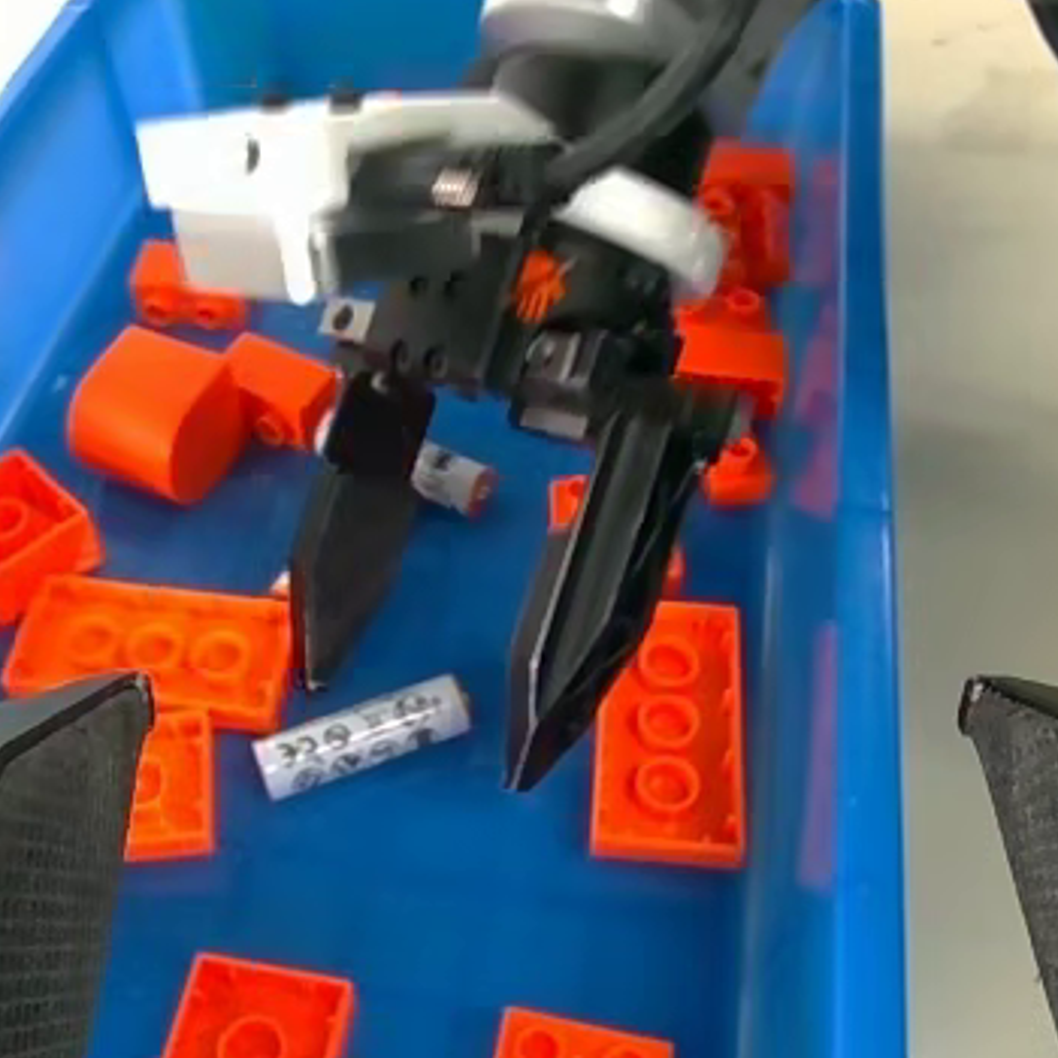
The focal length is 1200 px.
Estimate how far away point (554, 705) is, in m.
0.215
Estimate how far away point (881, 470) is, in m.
0.230
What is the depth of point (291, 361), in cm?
30.4
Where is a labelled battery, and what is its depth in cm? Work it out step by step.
Position in the image: (318, 754)
Edges: (261, 773), (466, 701)
Size in the image = sqrt((466 - 261)**2 + (773 - 701)**2) = 217 px
Real size ~ 4.5 cm
Distance = focal length * real size / size in the image = 1200 * 4.5 / 217 = 24.9 cm
